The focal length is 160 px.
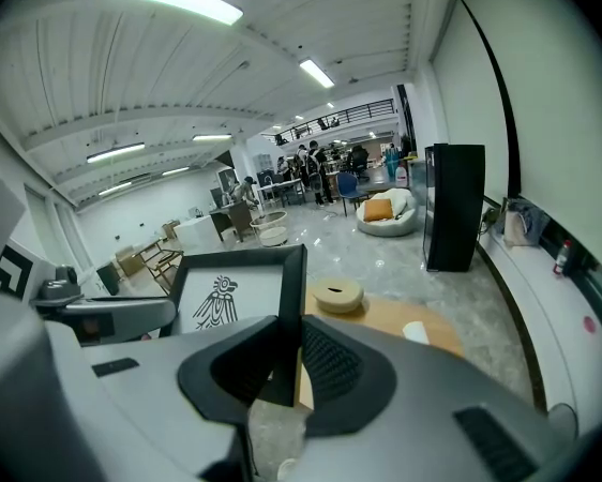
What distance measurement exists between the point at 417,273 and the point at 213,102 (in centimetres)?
421.0

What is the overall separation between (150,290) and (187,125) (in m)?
3.751

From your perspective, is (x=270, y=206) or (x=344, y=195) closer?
(x=344, y=195)

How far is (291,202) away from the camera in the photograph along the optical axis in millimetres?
5199

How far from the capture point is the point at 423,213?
7.403ft

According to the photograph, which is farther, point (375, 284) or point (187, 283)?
point (375, 284)

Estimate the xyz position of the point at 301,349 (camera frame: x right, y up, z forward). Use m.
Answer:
(0.001, -0.074, 0.099)

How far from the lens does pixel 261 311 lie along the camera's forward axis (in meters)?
0.113

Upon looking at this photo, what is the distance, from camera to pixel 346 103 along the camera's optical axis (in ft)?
16.149

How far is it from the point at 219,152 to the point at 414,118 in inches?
247.63

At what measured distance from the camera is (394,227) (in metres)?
1.859

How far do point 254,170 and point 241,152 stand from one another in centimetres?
80.2

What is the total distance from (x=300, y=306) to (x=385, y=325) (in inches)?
23.53

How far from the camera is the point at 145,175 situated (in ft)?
13.783

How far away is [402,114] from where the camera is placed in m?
4.521

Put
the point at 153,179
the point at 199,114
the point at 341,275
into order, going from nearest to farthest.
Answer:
the point at 341,275 → the point at 199,114 → the point at 153,179

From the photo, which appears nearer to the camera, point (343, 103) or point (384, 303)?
point (384, 303)

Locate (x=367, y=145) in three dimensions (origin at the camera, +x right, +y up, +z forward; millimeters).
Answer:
(2684, 3766, 5631)

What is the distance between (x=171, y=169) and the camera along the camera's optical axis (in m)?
4.614

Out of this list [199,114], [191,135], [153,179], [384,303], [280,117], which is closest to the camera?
[384,303]

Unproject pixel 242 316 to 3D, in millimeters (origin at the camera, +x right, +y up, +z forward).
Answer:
(-45, -60, 116)

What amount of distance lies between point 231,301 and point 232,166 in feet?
21.275

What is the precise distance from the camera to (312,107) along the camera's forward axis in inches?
149.13
